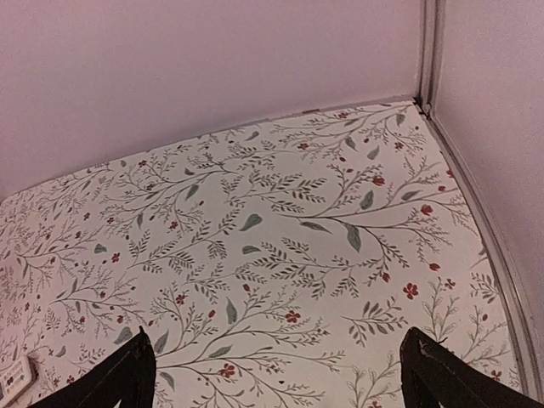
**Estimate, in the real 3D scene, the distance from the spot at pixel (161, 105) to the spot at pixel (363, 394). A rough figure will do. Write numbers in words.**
five hundred twelve millimetres

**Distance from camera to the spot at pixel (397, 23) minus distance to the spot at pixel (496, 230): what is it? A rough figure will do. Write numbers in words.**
eighty millimetres

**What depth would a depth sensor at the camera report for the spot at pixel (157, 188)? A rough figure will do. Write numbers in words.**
four hundred fifty-one millimetres

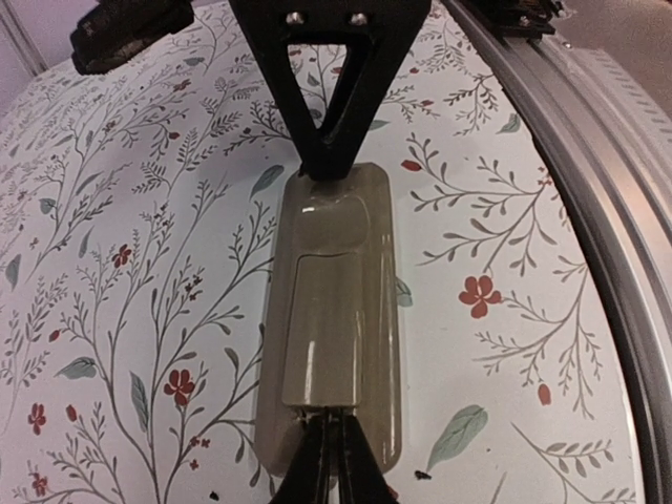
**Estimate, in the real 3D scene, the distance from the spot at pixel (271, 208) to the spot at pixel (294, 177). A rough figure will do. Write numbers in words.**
twenty-four millimetres

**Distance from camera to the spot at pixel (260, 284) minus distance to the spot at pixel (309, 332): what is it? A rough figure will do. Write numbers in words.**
forty-five millimetres

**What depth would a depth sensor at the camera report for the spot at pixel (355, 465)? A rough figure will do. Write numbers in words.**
sixty-six millimetres

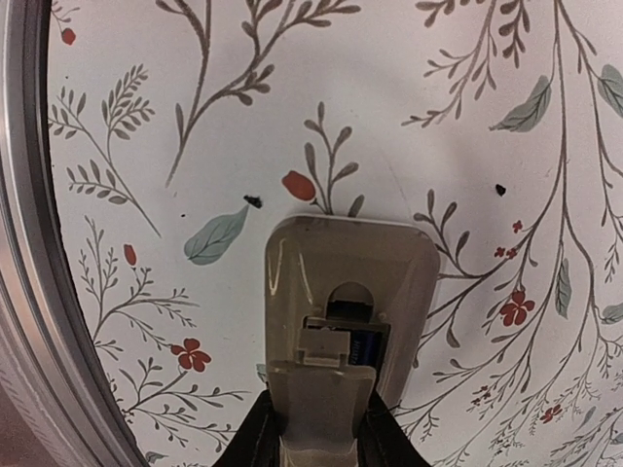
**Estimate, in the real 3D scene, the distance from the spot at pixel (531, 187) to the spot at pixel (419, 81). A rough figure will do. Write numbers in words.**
fifty millimetres

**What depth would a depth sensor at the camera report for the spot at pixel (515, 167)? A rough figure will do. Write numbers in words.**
eighty-nine millimetres

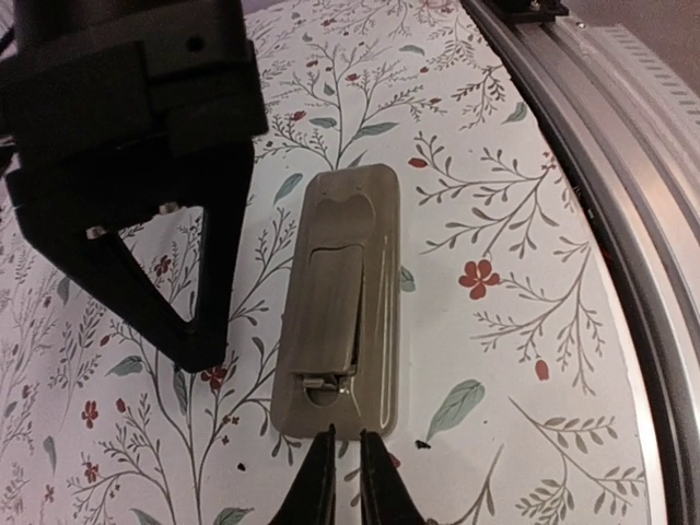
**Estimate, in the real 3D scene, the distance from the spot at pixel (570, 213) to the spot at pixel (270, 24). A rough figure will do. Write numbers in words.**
four hundred twenty millimetres

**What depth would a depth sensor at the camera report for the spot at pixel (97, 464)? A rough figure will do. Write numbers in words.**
one hundred fifty-four millimetres

